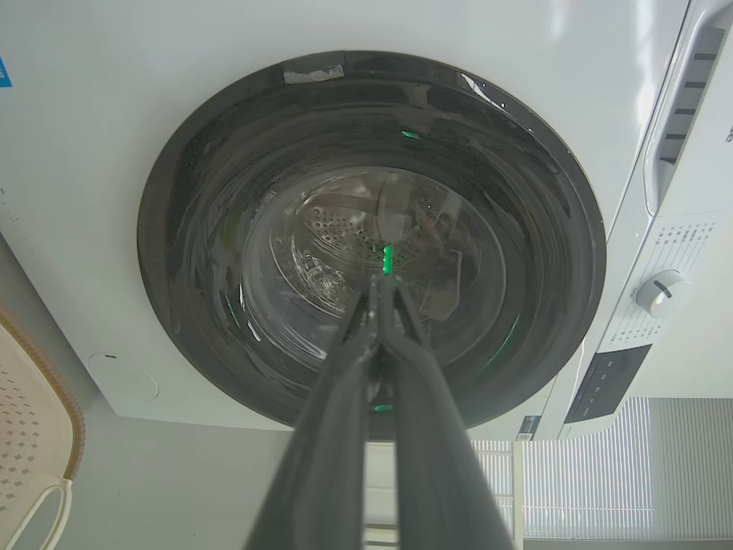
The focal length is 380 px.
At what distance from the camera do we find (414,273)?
1.570 ft

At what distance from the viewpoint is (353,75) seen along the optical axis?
290 mm

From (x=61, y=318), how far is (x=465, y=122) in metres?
0.623

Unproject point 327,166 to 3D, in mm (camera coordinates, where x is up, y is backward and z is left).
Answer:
(104, -357, 36)

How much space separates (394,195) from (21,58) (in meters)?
0.388

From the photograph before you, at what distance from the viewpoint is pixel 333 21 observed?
0.290 metres

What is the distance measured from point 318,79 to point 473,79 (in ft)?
0.400

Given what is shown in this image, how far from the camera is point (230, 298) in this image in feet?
1.513

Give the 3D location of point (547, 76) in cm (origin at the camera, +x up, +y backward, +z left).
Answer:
(16.1, -28.9, -14.7)

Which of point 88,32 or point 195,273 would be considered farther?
point 195,273

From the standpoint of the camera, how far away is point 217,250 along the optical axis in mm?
420

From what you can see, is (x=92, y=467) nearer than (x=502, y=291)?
No

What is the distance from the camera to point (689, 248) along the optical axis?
38.2cm

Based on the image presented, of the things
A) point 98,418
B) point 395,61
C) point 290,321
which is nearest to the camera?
point 395,61

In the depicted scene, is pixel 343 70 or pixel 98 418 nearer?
pixel 343 70

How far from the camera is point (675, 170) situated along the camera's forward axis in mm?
329

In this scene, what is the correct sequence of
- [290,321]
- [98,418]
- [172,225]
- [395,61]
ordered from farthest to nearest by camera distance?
[98,418] > [290,321] > [172,225] > [395,61]

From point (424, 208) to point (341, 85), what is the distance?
0.547 ft

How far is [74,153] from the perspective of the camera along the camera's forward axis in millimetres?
406

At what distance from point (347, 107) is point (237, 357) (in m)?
0.339

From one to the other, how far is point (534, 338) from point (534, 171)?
20.2 cm

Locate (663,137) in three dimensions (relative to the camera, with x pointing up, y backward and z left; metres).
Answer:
(0.122, -0.312, -0.265)

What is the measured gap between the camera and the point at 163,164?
14.14 inches
